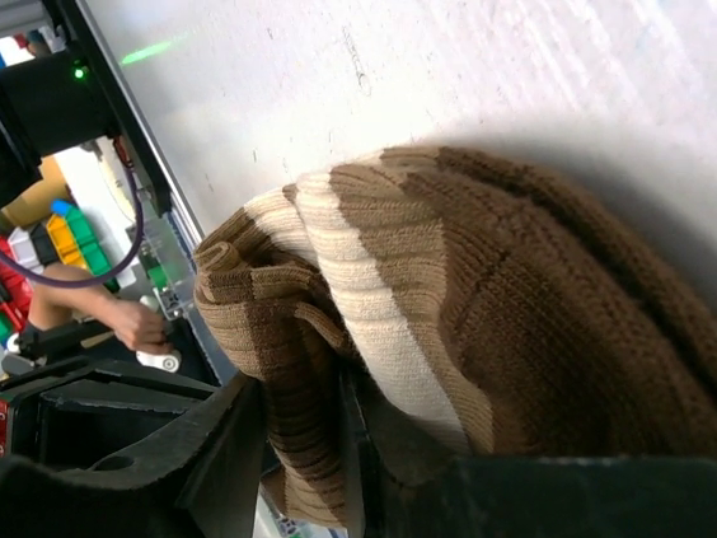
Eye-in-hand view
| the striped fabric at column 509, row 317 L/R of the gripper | right |
